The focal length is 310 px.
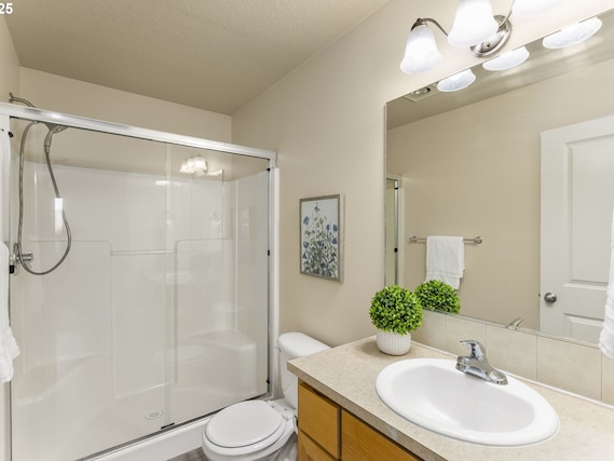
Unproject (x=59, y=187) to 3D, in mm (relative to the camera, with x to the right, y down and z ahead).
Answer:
(-1494, -261, 1876)

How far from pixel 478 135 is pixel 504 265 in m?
0.49

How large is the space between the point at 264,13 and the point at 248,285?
5.69 ft

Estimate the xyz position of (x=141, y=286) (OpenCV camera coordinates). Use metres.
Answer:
(-1.15, 0.39, 2.16)

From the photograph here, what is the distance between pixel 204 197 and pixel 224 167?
0.26 m

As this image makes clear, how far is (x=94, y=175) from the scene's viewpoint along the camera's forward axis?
2.01 m

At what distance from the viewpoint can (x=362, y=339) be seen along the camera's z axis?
1.43 metres

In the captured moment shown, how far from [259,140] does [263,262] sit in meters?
0.99

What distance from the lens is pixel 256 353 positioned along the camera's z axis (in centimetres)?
237

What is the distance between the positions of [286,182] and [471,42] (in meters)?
1.40

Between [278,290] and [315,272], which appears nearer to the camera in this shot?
[315,272]

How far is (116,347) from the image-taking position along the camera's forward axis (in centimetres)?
213

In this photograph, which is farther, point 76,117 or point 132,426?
point 132,426

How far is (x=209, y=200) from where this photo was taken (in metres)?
2.28

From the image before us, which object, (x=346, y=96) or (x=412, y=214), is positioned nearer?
(x=412, y=214)

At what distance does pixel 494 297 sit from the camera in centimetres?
113

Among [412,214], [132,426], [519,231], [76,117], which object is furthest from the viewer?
[132,426]

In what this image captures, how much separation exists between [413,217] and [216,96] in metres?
1.99

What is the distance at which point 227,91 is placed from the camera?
2.44 metres

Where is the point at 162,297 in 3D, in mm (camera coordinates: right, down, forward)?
(-1017, 470, 2179)

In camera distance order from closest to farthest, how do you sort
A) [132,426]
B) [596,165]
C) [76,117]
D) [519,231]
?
[596,165]
[519,231]
[76,117]
[132,426]

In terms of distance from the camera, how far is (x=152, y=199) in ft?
7.08

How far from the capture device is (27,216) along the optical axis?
1.69 meters
